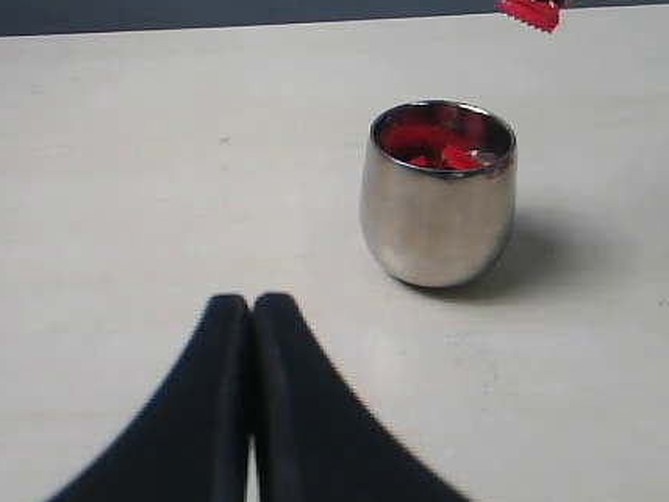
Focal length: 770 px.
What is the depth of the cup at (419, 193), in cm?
37.5
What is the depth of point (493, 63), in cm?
64.3
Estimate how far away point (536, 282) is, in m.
0.41
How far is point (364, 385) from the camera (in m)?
0.36
